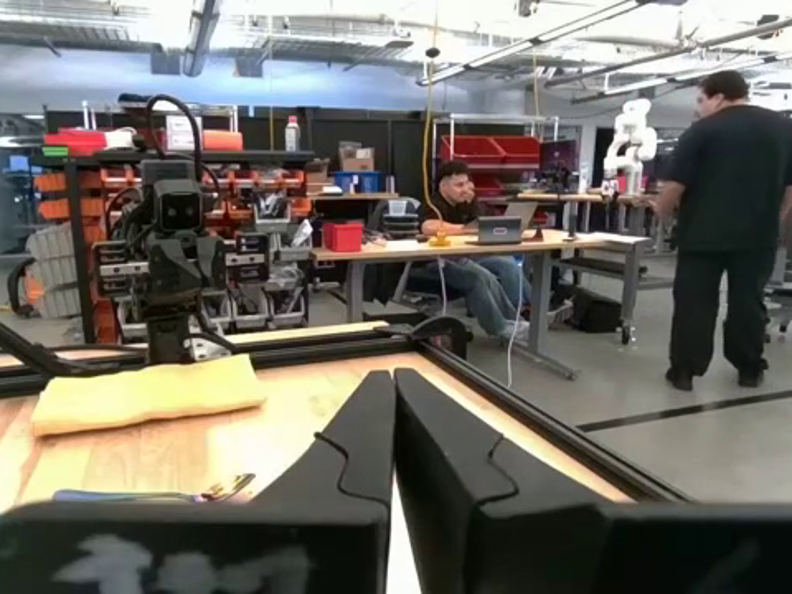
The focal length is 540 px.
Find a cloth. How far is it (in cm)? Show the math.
Position in the image: (124, 398)
Edges: (34, 409), (257, 381)
Span in pixels = sqrt((257 - 34)^2 + (409 - 381)^2) = 225 px
Physical span ≈ 24.3 cm
Depth = focal length * physical span / span in pixels = 540 * 24.3 / 225 = 58.3 cm
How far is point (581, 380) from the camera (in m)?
2.959
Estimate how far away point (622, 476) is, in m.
0.462
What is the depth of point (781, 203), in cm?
240.3
